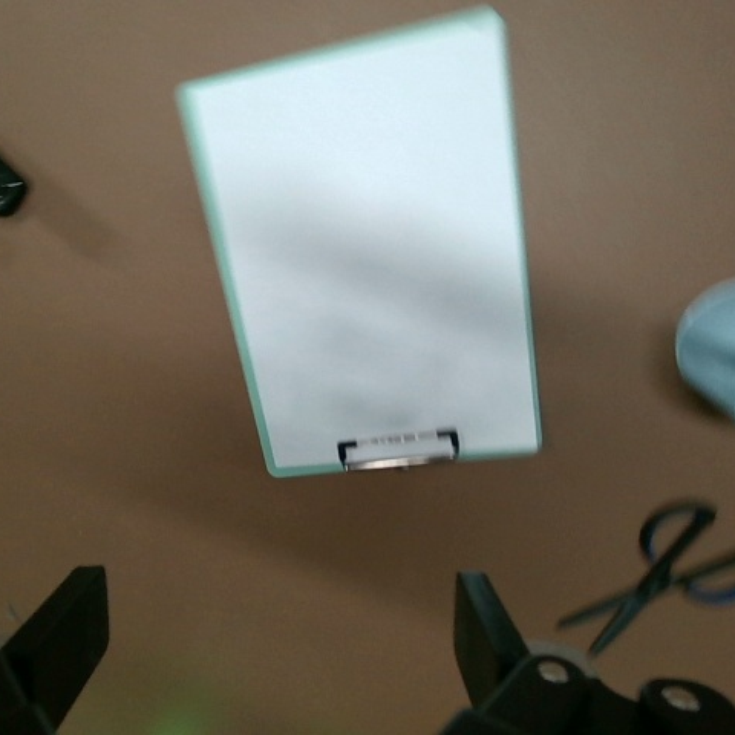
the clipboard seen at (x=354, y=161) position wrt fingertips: right 34 millimeters, up 176 millimeters, forward 272 millimeters
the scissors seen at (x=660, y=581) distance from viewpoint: 473 millimeters
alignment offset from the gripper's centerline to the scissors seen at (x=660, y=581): right 284 millimeters, down 145 millimeters
